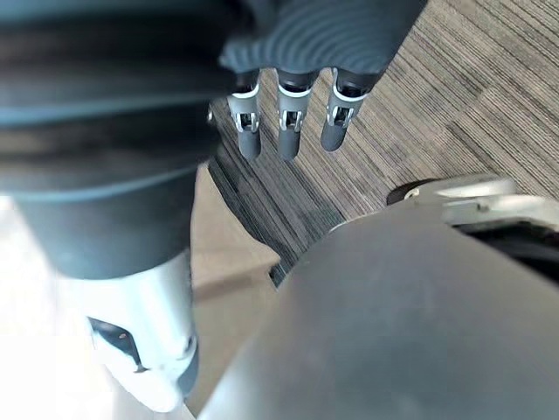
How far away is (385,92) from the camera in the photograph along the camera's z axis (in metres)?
0.560

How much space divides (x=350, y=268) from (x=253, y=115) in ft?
0.316

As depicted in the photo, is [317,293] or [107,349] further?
[317,293]

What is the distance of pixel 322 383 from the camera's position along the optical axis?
0.081 meters

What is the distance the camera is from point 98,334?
71mm

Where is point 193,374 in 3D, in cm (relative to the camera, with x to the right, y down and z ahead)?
(-2.7, 5.2, 8.9)

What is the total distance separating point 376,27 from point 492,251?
0.095 m

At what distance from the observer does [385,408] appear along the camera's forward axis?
0.071 m

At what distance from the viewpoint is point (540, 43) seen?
43.0 cm

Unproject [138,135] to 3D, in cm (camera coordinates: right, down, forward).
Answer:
(-2.5, -1.6, 4.9)

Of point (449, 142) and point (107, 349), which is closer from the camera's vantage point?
point (107, 349)

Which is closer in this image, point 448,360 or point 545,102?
point 448,360

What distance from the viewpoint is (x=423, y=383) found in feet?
0.243

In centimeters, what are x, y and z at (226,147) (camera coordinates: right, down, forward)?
(-14.0, -22.3, 81.1)

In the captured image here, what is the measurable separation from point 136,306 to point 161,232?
0.022m

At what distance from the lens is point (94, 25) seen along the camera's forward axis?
3.9 centimetres

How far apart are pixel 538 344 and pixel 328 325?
0.196 feet

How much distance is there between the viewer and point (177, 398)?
0.089 m

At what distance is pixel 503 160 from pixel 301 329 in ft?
1.904

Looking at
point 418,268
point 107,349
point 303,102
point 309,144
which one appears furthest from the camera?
point 309,144

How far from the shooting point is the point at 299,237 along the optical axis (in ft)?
2.382

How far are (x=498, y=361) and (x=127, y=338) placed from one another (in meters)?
0.104

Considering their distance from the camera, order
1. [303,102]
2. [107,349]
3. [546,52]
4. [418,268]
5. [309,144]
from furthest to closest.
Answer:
1. [309,144]
2. [546,52]
3. [303,102]
4. [418,268]
5. [107,349]
